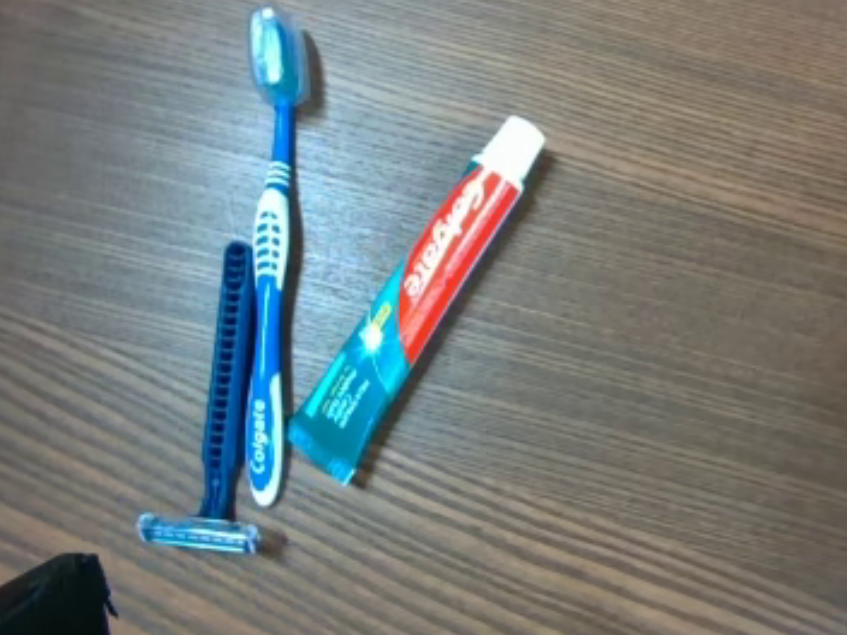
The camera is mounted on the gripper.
Operator: How long is a straight line from the fingertips to the blue-and-white toothbrush at (280, 66) in cm? Roughly is fine.
Robot: 25
